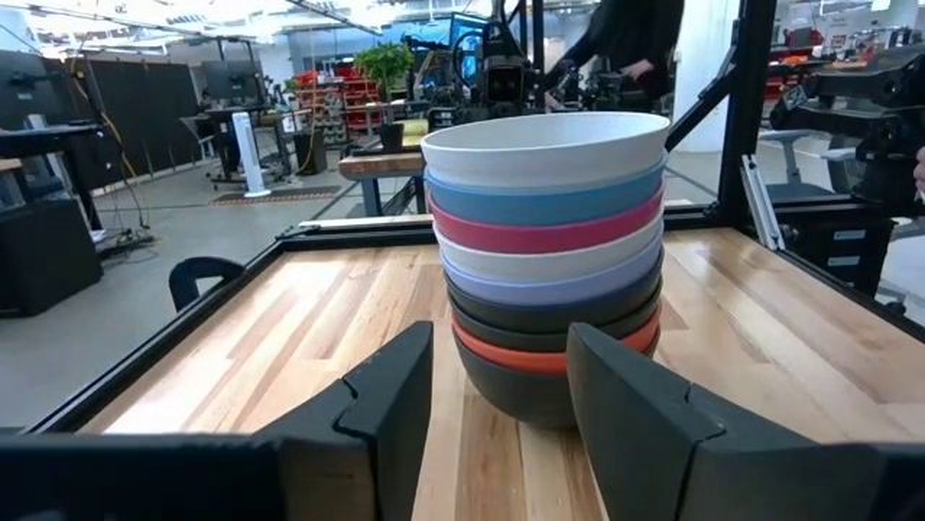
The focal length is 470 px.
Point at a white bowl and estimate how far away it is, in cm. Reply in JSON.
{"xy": [544, 151], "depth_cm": 23.1}
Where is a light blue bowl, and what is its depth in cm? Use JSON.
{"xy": [509, 207], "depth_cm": 24.7}
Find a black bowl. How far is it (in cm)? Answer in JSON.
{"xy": [528, 319], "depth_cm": 27.3}
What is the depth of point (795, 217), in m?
0.736
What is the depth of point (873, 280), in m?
0.751
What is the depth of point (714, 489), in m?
0.052
